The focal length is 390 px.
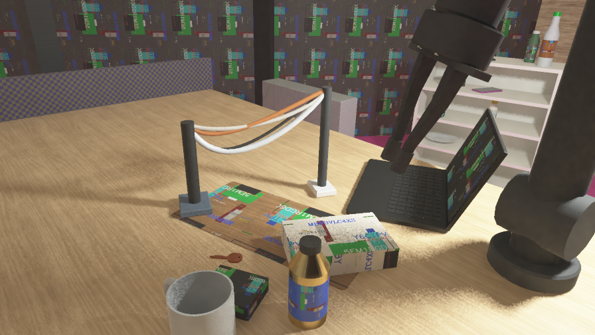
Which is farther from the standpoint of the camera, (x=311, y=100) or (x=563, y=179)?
(x=311, y=100)

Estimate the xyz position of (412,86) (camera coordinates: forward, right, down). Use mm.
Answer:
(387, 114, -80)

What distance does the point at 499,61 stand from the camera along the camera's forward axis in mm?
1904

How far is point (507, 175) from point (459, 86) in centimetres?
215.1

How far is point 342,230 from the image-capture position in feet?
2.353

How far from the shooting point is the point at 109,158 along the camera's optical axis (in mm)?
1106

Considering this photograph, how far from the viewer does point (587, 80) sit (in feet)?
1.797

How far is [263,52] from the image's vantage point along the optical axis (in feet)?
9.125

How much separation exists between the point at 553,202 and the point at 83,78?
61.67 inches

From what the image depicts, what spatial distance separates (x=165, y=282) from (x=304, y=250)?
8.00 inches

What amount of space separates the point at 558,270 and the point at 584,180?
0.157m

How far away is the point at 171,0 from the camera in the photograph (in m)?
2.633

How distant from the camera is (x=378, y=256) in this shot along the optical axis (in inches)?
26.50

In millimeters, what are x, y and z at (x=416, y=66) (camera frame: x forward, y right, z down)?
(384, 116, -98)

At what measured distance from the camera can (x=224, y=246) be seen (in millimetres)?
739

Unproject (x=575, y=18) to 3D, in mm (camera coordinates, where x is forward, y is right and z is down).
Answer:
(2235, 1581, -844)

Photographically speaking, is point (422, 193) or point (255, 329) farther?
point (422, 193)

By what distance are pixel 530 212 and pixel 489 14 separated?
1.409ft

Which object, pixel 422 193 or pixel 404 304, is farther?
pixel 422 193

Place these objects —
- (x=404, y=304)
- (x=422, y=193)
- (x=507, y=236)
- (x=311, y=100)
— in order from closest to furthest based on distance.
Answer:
(x=404, y=304) < (x=507, y=236) < (x=311, y=100) < (x=422, y=193)

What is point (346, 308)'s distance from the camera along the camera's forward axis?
601 millimetres

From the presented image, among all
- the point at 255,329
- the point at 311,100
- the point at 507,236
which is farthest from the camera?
the point at 311,100

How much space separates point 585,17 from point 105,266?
83.4 cm
